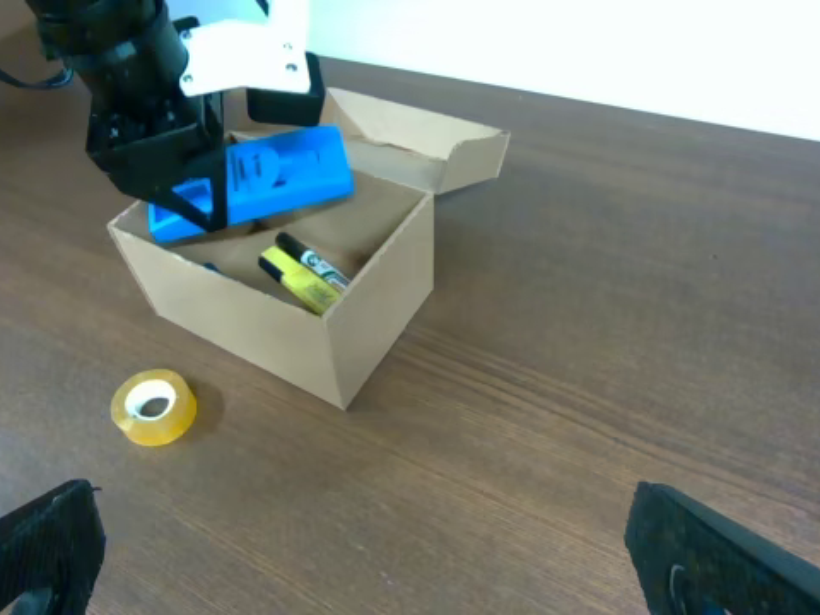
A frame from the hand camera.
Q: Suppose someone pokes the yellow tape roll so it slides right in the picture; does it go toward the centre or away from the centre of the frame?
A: Toward the centre.
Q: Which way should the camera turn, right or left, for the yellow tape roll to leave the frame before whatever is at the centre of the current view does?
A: Right.
